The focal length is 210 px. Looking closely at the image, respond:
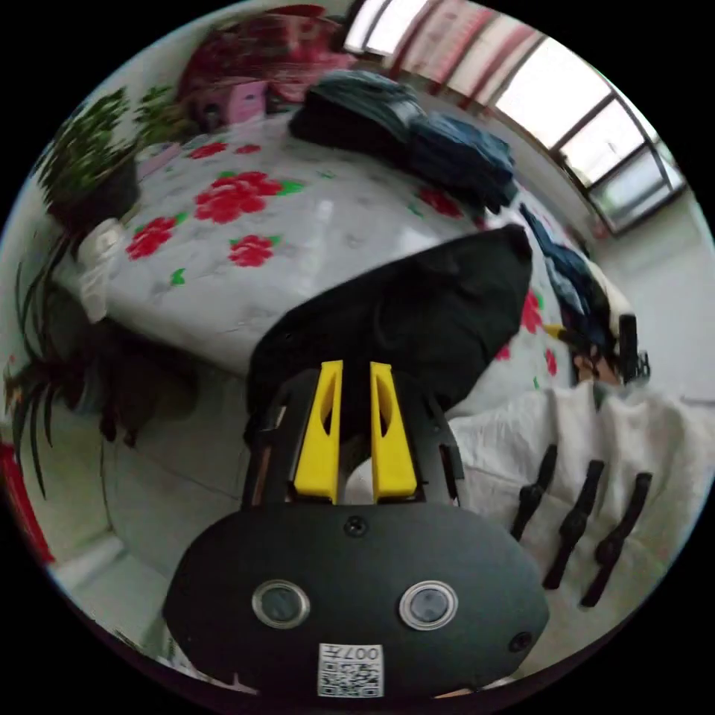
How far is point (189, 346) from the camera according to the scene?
8.88 inches

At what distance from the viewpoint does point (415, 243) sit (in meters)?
0.358

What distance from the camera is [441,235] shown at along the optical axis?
394 mm

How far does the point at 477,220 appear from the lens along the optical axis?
0.465 metres

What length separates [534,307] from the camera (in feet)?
1.402

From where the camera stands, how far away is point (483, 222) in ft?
1.551
